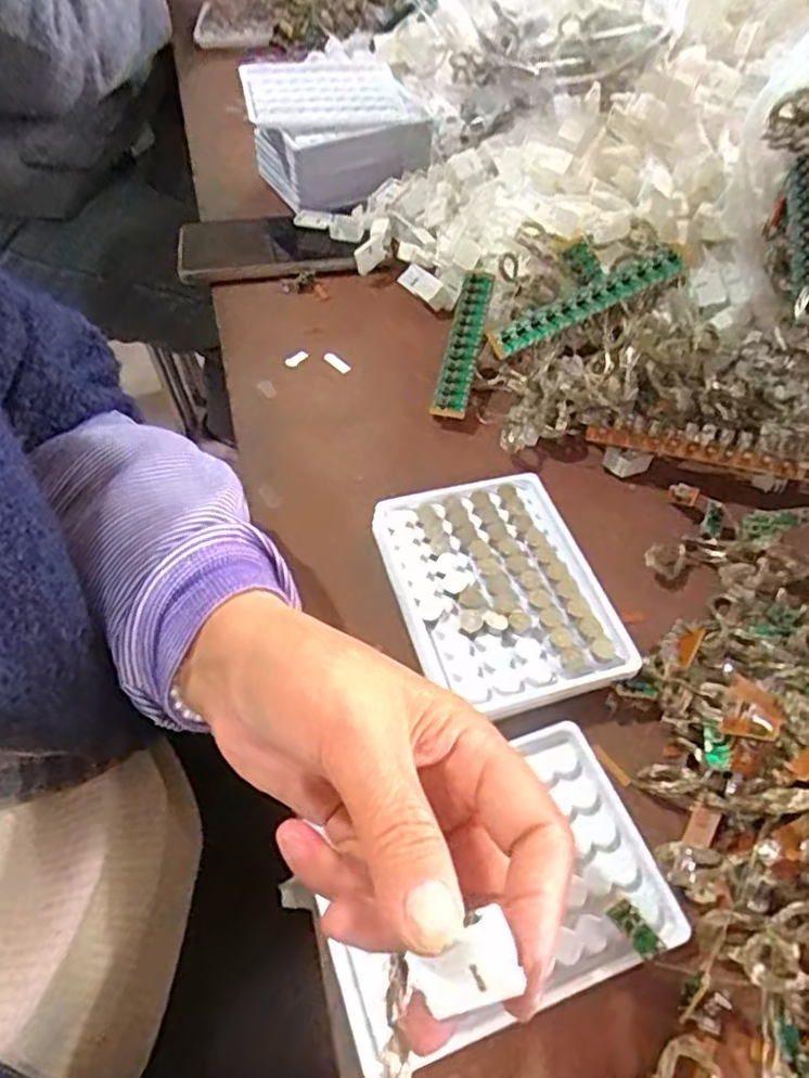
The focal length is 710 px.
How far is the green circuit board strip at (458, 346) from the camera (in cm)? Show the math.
Edges: (482, 272), (445, 419)
Actual size ≈ 10.2 cm
Apparent size = √((482 − 445)² + (419 − 272)²) = 152 px
Distance from the camera = focal length × actual size ÷ apparent size = 710 × 10.2 ÷ 152 = 47.6 cm
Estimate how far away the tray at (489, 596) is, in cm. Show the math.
Edges: (465, 484), (545, 706)
Actual size ≈ 12.1 cm
Apparent size = √((545 − 465)² + (706 − 484)²) = 236 px
Distance from the camera = focal length × actual size ÷ apparent size = 710 × 12.1 ÷ 236 = 36.4 cm
